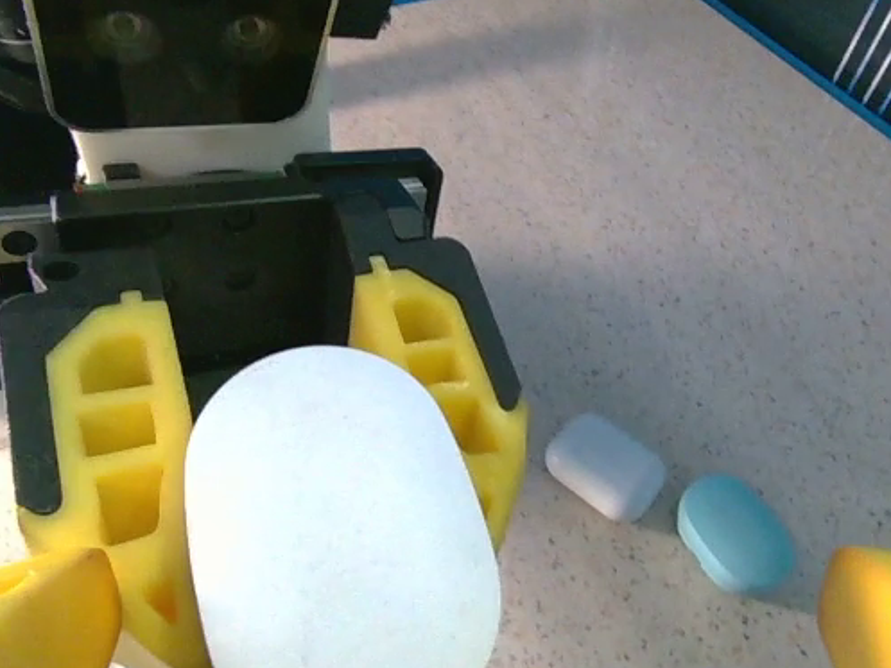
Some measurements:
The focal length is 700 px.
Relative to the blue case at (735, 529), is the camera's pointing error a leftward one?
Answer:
yes
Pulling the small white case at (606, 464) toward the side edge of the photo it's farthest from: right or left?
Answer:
left
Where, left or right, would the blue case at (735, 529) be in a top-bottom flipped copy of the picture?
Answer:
right
